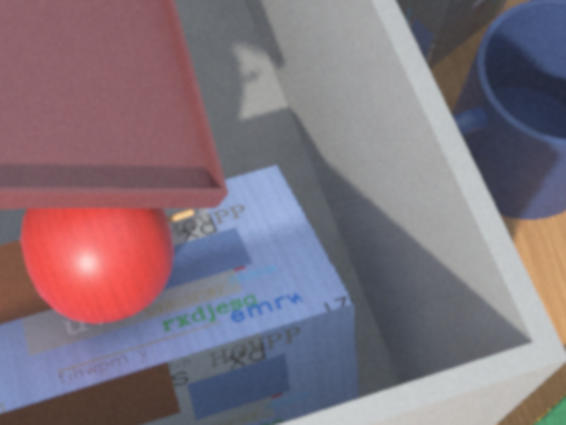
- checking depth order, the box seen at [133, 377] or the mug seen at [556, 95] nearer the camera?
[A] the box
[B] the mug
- A
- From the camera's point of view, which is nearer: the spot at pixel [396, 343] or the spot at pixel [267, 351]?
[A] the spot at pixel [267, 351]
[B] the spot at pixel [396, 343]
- A
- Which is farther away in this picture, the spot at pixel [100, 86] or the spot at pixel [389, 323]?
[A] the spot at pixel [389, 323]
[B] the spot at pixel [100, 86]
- A
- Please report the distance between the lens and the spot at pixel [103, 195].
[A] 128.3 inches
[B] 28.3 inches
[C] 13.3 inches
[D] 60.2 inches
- C
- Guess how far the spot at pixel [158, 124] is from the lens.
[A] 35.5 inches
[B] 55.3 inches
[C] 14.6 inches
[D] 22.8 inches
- C
